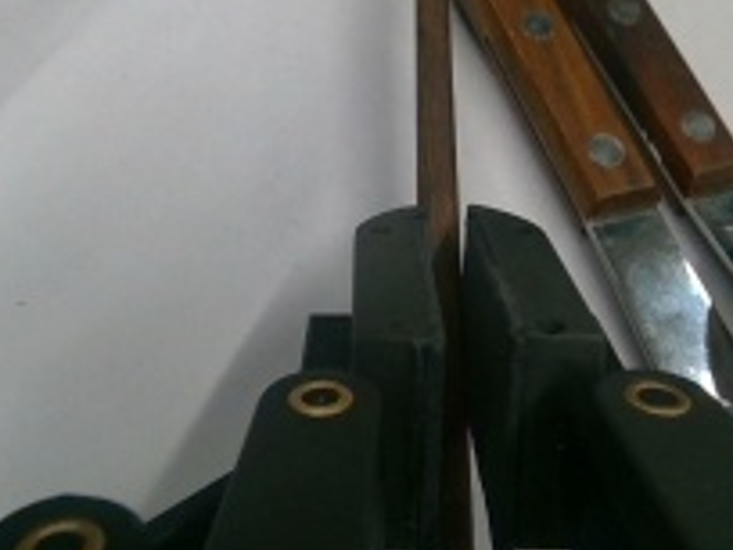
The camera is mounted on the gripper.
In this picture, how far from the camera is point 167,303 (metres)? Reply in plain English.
From the viewpoint of this photo, point 167,303 is 0.12 m away.
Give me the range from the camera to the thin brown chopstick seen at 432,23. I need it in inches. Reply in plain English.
Seen from the camera, the thin brown chopstick seen at 432,23 lies at a depth of 5 in.
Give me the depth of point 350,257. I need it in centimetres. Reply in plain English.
Point 350,257 has a depth from the camera of 12 cm.
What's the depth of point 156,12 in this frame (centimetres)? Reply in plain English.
Measured from the camera, point 156,12 is 14 cm away.
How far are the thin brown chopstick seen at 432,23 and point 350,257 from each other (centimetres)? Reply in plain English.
Measured in 3D, the distance from the thin brown chopstick seen at 432,23 to point 350,257 is 4 cm.
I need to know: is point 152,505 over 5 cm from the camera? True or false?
True
